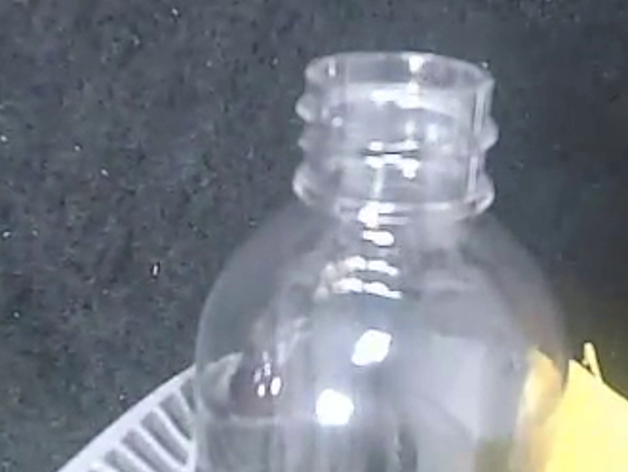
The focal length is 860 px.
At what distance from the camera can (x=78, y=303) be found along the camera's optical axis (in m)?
0.160

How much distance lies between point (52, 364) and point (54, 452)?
1.7cm

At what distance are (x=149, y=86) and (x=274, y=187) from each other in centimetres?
2.8

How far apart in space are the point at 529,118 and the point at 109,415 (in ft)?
0.307

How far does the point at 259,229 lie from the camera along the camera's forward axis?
156 millimetres

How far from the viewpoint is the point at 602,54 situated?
0.488 ft

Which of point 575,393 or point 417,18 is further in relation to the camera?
point 417,18

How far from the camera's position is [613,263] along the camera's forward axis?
154mm

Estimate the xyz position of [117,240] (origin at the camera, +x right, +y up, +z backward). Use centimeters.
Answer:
(-3.5, -0.1, -15.8)

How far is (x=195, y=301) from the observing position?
15.8 centimetres

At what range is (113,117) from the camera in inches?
6.08

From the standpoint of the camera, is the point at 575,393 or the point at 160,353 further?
the point at 160,353

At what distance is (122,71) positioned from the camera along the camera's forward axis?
0.153 metres

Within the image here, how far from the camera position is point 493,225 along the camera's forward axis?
0.154m

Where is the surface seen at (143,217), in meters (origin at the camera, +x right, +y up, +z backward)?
(-0.030, 0.003, -0.157)

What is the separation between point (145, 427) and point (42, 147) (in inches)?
2.61
